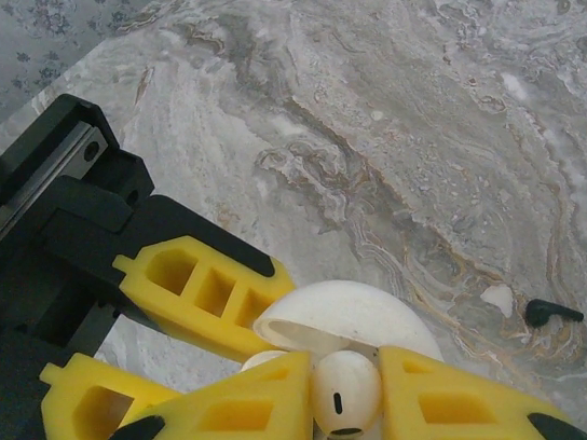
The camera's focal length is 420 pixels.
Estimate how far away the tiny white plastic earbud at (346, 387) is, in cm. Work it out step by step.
Actual span: about 1.6 cm
Edge pixels: (346, 351), (346, 438)
Apparent span = 438 - 351 = 87 px
Depth = focal length * actual span / apparent span = 420 * 1.6 / 87 = 7.7 cm
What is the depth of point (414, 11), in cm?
41.0
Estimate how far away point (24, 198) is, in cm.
9.9
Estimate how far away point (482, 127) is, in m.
0.33
